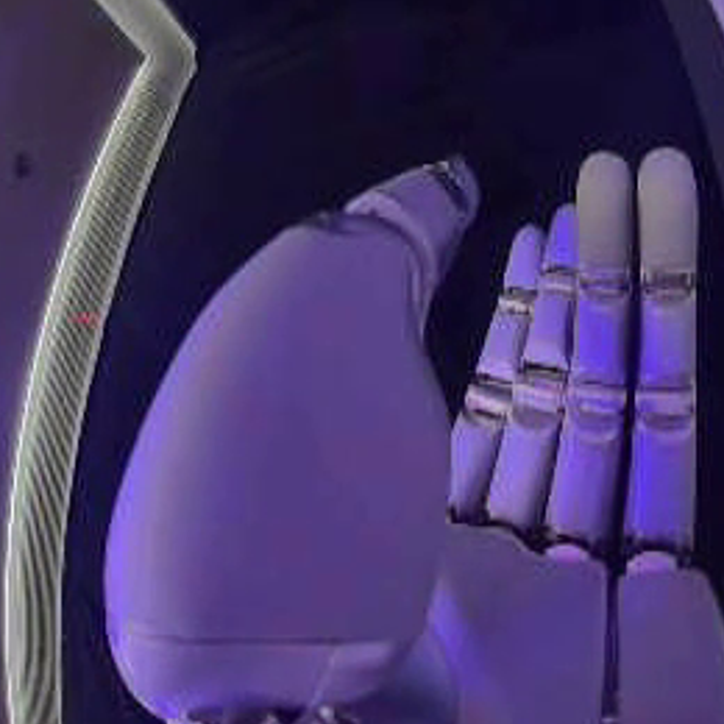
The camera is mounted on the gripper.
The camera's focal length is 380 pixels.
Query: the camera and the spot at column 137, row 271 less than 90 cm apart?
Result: No.
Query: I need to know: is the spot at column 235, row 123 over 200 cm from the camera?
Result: No.
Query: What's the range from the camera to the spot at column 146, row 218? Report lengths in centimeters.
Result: The depth is 125.6 cm.
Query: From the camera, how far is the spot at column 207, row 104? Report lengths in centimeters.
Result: Maybe 126.2 cm.
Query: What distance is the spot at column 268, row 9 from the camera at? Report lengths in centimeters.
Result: That's 125.8 cm.
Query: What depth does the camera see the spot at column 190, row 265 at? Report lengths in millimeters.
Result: I'd say 1040 mm.
